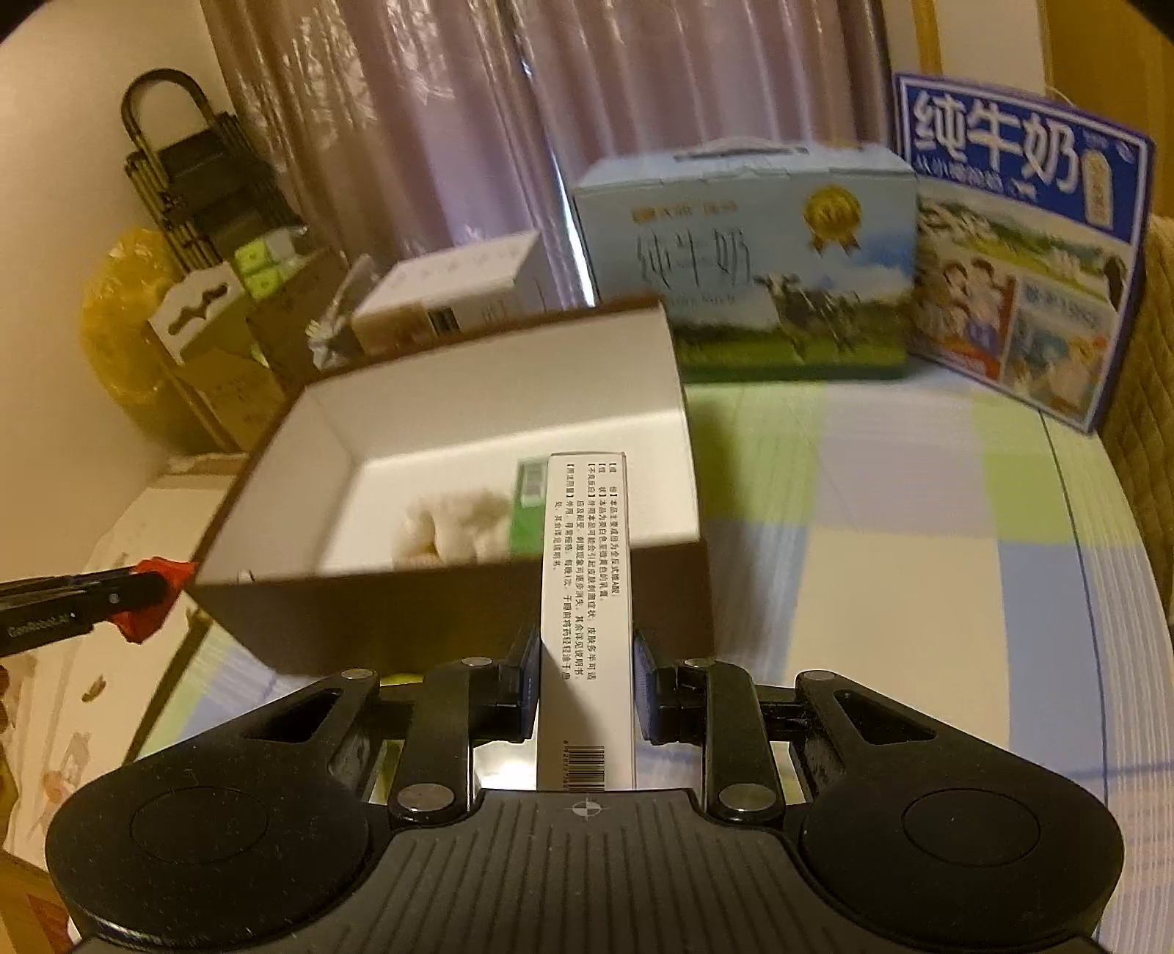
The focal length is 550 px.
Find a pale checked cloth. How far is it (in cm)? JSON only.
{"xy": [916, 550], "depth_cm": 32.6}
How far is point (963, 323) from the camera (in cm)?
39.4
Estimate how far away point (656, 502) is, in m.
0.412
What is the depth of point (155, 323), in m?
1.008
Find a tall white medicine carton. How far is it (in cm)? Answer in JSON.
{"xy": [588, 587], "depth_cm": 13.8}
